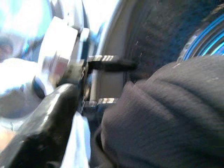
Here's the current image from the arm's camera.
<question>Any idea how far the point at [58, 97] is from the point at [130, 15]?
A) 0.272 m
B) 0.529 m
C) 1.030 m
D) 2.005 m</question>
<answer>A) 0.272 m</answer>
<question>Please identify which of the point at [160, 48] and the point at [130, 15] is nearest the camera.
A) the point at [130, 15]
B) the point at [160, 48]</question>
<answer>A) the point at [130, 15]</answer>
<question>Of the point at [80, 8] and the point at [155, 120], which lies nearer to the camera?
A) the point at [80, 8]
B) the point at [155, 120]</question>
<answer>B) the point at [155, 120]</answer>
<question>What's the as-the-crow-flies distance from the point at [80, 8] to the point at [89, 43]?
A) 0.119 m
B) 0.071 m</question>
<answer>B) 0.071 m</answer>
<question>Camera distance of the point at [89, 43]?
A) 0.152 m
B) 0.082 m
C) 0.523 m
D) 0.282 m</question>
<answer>D) 0.282 m</answer>
